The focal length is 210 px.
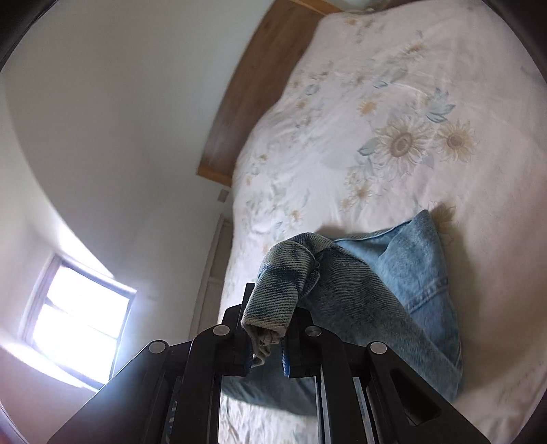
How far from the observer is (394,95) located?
0.988 feet

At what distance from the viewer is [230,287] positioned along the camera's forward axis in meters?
1.033

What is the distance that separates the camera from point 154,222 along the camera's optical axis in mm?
1751

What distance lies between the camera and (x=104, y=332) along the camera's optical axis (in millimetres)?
1173

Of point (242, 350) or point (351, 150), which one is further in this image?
point (351, 150)

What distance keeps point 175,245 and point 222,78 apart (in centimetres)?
145.1

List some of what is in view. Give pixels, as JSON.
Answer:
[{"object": "bright window", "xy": [78, 318]}]

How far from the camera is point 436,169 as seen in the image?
19.7 cm

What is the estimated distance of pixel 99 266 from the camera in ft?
4.131

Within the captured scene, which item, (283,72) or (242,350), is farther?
(283,72)

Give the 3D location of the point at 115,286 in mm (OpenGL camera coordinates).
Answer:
(-1274, -450, -1364)

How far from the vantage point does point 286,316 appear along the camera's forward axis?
7.8 centimetres

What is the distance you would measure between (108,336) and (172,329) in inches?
23.82

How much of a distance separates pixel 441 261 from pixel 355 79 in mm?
603

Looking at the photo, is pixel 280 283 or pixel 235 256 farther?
pixel 235 256

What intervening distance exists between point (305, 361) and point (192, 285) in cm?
174.6

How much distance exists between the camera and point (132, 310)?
1298 millimetres

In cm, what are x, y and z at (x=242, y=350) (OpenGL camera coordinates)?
(-1.0, -4.5, -7.1)
